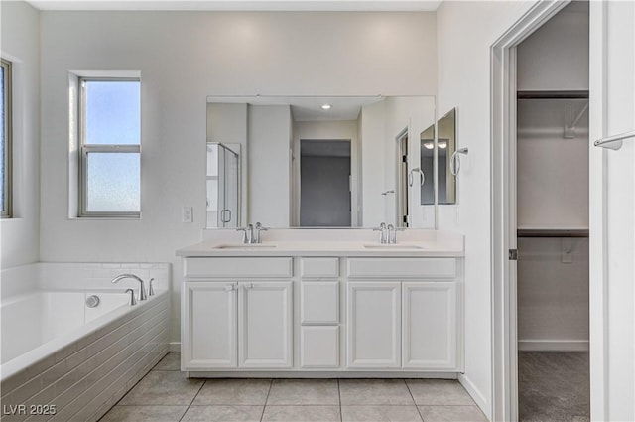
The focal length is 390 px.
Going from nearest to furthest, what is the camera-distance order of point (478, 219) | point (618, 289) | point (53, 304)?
1. point (618, 289)
2. point (478, 219)
3. point (53, 304)

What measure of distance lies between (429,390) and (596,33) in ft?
6.39

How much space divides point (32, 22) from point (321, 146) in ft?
7.52

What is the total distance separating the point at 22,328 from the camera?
8.52ft

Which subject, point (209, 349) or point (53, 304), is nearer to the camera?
point (209, 349)

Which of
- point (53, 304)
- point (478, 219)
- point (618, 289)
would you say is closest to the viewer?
point (618, 289)

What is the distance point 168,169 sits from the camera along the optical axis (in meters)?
2.91

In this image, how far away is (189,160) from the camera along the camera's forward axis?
291cm

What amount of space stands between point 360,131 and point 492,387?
1862 millimetres

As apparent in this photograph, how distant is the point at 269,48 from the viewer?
9.50 feet

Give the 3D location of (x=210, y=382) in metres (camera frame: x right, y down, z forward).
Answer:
(-0.66, 1.06, 2.40)

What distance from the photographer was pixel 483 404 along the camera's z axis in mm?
2045

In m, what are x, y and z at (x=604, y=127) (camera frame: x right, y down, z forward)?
(0.89, -0.26, 1.20)

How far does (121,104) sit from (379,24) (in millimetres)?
2068

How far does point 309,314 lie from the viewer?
234 centimetres

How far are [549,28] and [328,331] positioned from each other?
2516mm

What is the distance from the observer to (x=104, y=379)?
203cm

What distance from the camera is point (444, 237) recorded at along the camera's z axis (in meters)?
2.70

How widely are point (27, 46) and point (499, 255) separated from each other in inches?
134

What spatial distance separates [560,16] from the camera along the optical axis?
2691mm

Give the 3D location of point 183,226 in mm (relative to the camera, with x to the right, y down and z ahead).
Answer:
(-1007, 119, 2914)

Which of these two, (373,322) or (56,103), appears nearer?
(373,322)

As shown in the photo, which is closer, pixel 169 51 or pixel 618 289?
pixel 618 289
